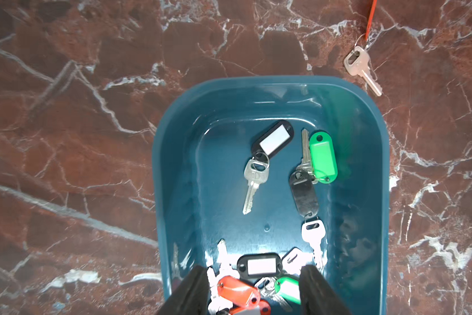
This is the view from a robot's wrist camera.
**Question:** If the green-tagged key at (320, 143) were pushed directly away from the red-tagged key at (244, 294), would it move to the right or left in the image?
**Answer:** right

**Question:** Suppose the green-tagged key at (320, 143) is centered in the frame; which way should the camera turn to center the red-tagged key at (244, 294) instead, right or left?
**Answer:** left

